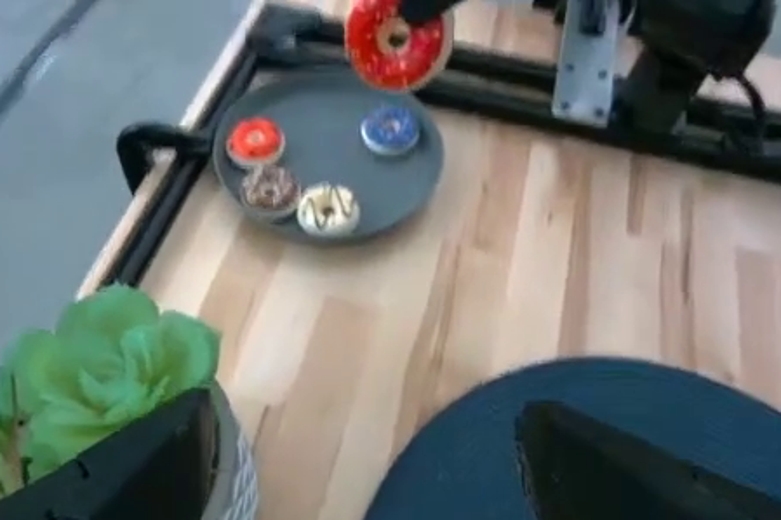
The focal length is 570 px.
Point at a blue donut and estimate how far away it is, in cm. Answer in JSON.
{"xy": [390, 124], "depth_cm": 49.9}
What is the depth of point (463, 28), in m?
0.581
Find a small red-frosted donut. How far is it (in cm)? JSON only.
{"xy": [397, 53], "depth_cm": 25.7}
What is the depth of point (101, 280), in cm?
42.2
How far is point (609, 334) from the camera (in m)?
0.419
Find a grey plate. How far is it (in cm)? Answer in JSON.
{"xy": [320, 103], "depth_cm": 52.5}
